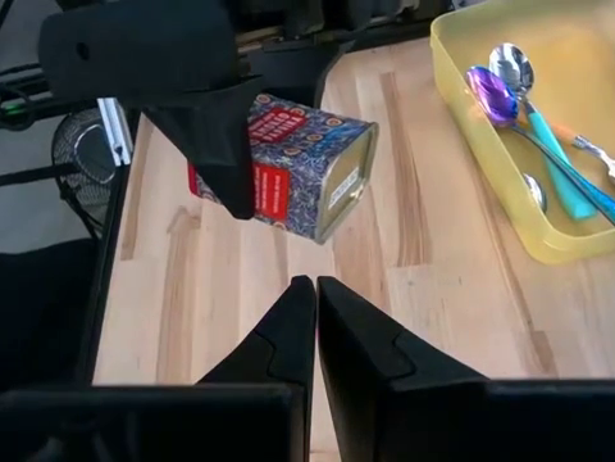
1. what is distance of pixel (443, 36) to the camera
0.440 meters
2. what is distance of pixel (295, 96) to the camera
0.240 meters
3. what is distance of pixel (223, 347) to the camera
0.364 meters
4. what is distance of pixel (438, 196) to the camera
0.395 meters
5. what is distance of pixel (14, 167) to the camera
1.779 meters
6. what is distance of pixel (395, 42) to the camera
0.496 meters
